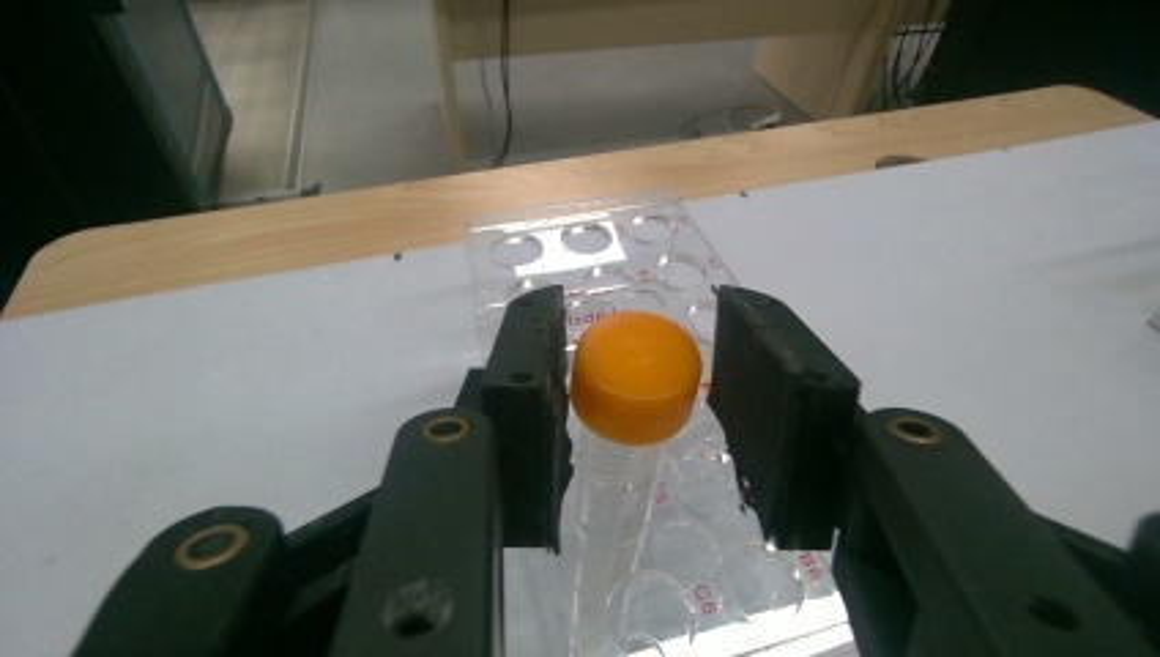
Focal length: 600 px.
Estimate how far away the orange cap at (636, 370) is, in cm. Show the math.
Physical size ~ 2.0 cm
Endpoints: (636, 310), (636, 447)
Apparent size = 447 - 310 = 137 px
Distance = focal length * physical size / apparent size = 600 * 2.0 / 137 = 8.8 cm
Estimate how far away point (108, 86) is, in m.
1.018
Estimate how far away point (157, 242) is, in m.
0.342
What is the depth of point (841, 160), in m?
0.422
